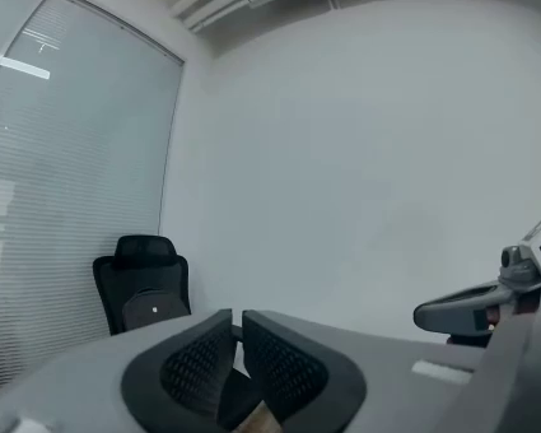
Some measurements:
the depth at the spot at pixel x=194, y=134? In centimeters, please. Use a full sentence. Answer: The z-distance from the camera to the spot at pixel x=194, y=134 is 134.3 cm.
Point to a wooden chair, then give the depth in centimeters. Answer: I don't see any wooden chair in this image.
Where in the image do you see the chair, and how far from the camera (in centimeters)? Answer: x=138, y=292, 77.7 cm
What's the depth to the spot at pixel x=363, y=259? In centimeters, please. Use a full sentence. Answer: In this image, the depth of the spot at pixel x=363, y=259 is roughly 85.9 cm.
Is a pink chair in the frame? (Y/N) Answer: N
